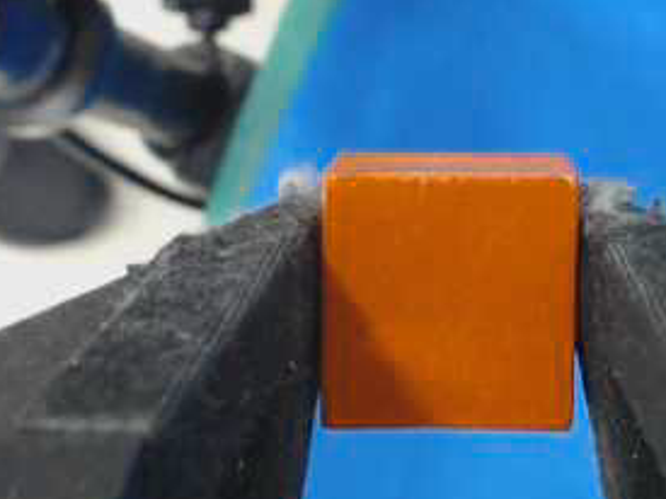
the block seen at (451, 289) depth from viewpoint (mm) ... 138
